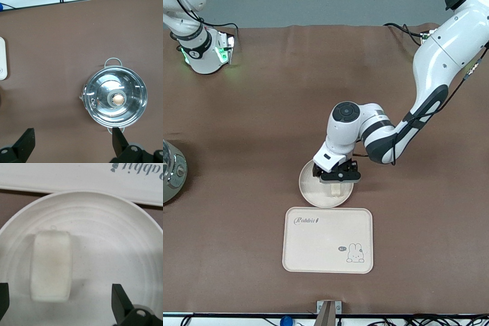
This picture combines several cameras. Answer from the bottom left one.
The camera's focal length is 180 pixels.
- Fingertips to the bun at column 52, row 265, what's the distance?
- It's 3.1 cm.
